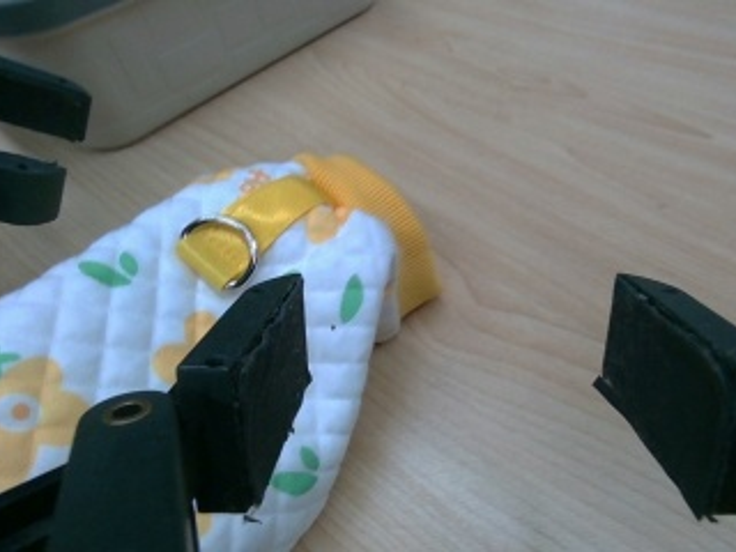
depth reading for pixel (90, 265) - 15 cm.
depth reading for pixel (566, 129) - 26 cm.
dist pixel (171, 274) to pixel (428, 134) - 17 cm.
shallower of pixel (428, 134) and pixel (93, 307) - Pixel (93, 307).
